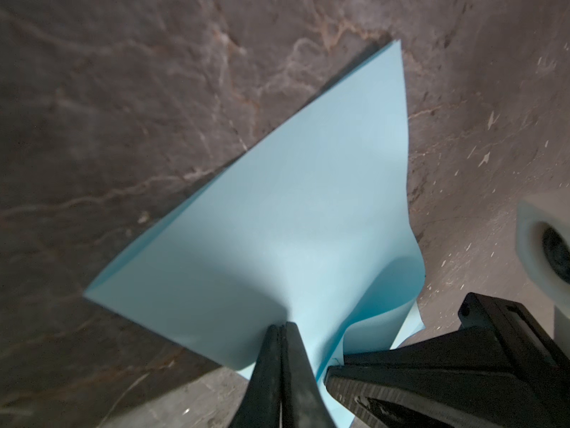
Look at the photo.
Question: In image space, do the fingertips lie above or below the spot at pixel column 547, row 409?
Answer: above

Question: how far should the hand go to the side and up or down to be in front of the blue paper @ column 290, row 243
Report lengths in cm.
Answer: 0.4 centimetres to the right, then 4.1 centimetres up

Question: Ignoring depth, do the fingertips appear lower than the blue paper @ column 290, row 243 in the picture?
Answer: yes

